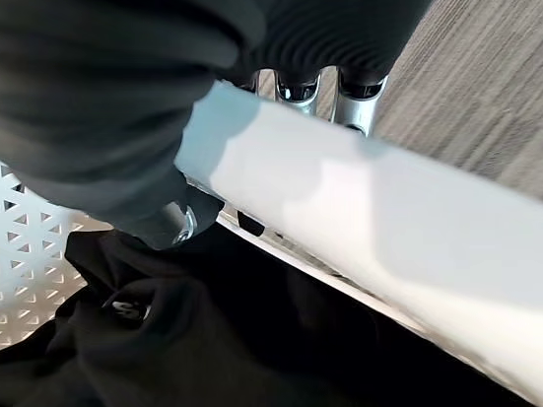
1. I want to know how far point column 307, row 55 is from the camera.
74mm or so.
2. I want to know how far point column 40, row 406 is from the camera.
122mm or so.
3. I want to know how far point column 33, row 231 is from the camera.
208mm or so.
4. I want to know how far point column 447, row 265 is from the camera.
75mm or so.
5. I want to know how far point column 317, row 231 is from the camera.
81mm or so.
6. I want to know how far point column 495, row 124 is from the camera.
645mm or so.
